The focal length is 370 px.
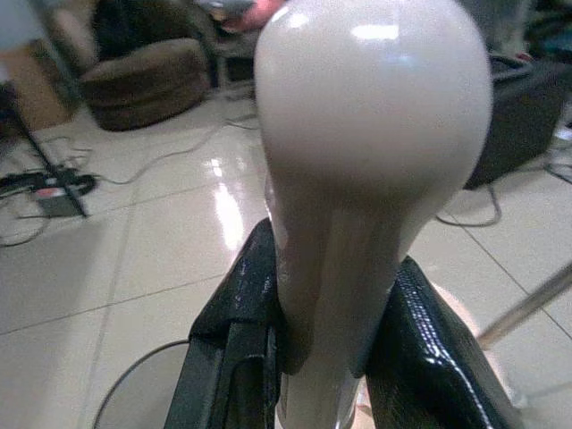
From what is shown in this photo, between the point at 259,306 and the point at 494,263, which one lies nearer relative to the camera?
the point at 259,306

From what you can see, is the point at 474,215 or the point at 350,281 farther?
the point at 474,215

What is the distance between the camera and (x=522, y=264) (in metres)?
0.885

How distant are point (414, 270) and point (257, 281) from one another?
0.030 m

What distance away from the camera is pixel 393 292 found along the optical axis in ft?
0.216

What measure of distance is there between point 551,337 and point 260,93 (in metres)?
0.928

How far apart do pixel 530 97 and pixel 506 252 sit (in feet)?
1.404

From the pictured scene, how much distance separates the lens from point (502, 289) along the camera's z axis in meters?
0.845

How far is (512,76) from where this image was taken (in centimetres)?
98.4

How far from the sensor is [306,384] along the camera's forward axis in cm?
7.7

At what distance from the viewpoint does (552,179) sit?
1076 mm

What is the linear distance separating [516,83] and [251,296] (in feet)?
3.773

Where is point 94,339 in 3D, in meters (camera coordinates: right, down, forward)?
(-0.492, 0.312, 0.908)

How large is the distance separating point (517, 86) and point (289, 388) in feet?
3.680

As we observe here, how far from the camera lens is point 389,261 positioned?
5.4cm

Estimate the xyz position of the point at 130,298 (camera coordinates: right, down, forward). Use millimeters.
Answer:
(-437, 228, 989)

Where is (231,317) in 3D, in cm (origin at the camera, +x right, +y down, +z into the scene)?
(-1.0, 1.7, 5.9)

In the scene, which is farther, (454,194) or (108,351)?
(108,351)

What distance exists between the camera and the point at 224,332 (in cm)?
5.8

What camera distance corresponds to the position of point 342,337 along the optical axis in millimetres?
63

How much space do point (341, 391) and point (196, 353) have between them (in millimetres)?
37
